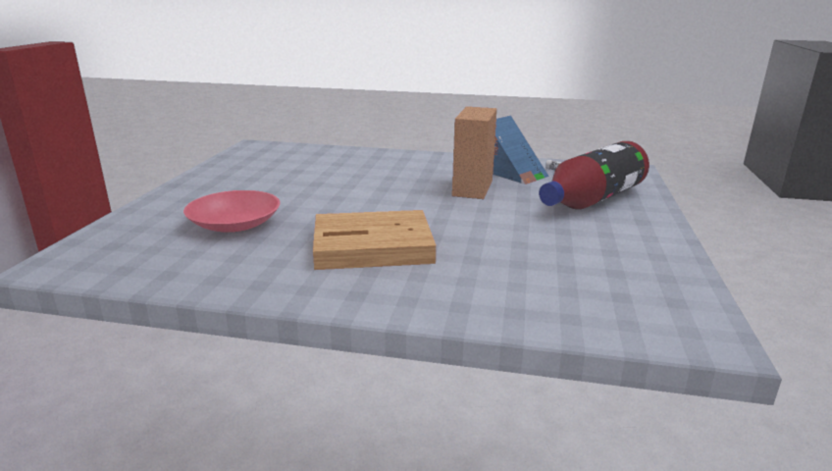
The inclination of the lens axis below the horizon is 24 deg.
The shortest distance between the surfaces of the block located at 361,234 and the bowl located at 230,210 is 51mm.
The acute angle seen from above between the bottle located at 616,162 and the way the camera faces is 47 deg.
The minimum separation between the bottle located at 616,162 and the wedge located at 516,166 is 73mm.
